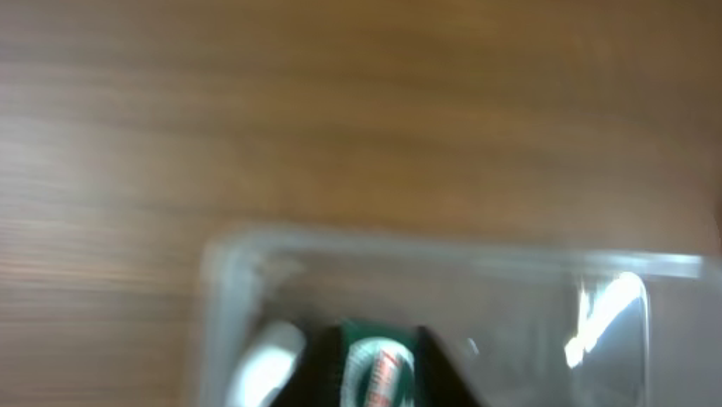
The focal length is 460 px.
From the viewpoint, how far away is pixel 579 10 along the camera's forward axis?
0.374m

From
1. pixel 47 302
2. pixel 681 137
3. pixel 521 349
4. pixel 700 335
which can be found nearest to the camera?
pixel 47 302

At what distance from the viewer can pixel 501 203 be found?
0.339 meters

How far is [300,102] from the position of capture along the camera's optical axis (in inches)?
12.86

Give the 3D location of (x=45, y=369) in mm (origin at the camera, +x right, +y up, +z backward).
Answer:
(-186, -98, -280)

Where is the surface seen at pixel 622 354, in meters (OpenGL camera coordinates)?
(0.198, -0.114, -0.338)

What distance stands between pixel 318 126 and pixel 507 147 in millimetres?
145

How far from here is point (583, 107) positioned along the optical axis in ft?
1.186

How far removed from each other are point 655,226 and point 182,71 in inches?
14.92

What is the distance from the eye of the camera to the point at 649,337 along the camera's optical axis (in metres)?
0.343

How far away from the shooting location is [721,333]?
0.353 meters

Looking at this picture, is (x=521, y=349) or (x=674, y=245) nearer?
(x=521, y=349)

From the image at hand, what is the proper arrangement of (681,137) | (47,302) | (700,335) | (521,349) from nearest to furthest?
(47,302)
(521,349)
(700,335)
(681,137)

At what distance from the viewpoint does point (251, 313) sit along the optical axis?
302mm

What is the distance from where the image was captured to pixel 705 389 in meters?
0.344

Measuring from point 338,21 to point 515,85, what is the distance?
0.483ft

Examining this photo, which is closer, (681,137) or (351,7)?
(351,7)

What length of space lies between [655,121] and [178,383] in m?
0.412

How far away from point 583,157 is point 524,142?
0.170 ft

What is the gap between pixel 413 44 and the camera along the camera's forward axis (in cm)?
34.6

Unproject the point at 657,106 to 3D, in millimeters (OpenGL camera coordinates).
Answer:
(253, 83, -373)

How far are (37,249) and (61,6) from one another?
0.164 metres
